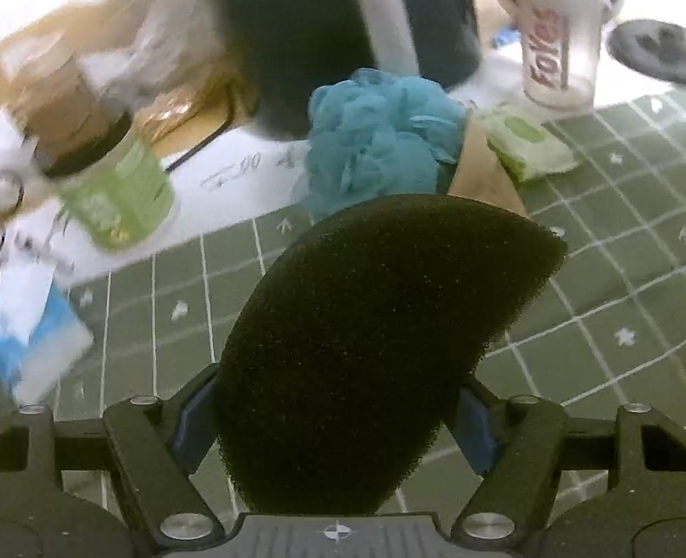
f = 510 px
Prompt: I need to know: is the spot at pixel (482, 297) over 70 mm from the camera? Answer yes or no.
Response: Yes.

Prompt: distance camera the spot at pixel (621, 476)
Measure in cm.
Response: Approximately 6.6 cm.

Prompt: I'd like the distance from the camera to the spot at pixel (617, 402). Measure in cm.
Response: Approximately 25.7 cm.

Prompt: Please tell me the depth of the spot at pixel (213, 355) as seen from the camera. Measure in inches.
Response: Approximately 13.3 in.

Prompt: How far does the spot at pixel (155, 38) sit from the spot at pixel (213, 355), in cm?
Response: Approximately 42.2 cm.

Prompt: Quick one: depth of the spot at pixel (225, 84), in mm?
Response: Approximately 550 mm.

